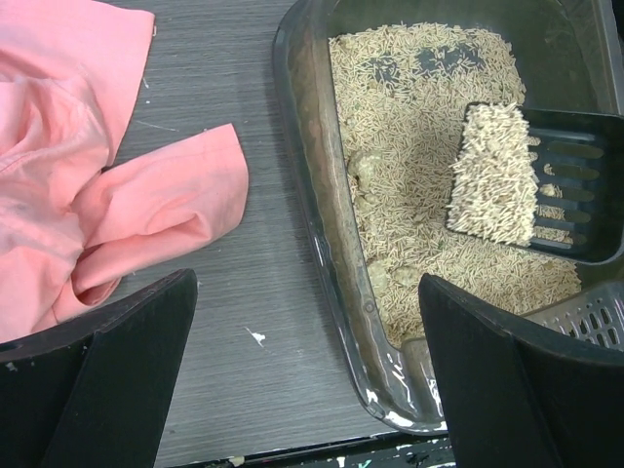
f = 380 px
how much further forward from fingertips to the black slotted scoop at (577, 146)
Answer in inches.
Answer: It's 5.0 inches.
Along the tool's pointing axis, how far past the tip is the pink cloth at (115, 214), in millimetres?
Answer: Estimated 117 millimetres.
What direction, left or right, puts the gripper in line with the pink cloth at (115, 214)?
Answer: Going by the photo, left.
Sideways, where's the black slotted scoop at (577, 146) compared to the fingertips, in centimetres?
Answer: Just about 18.1 centimetres to the right.
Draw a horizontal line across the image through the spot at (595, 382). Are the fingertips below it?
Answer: No.
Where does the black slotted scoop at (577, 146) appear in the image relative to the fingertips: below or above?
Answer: In the image, the black slotted scoop at (577, 146) is above the fingertips.
